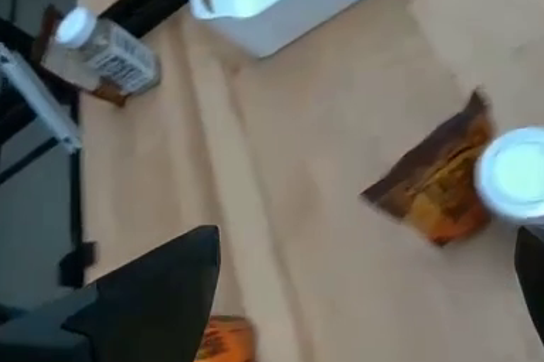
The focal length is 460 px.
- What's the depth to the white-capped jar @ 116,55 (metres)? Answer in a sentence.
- Looking through the camera, the white-capped jar @ 116,55 is about 0.491 metres away.
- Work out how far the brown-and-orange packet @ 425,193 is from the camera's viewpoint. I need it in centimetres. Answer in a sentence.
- From the lens, the brown-and-orange packet @ 425,193 is about 25.0 centimetres away.
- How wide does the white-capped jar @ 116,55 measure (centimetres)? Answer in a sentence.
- Measured across, the white-capped jar @ 116,55 comes to 5.4 centimetres.
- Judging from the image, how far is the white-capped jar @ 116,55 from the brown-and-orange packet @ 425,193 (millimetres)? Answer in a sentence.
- The brown-and-orange packet @ 425,193 lies at a distance from the white-capped jar @ 116,55 of about 391 millimetres.
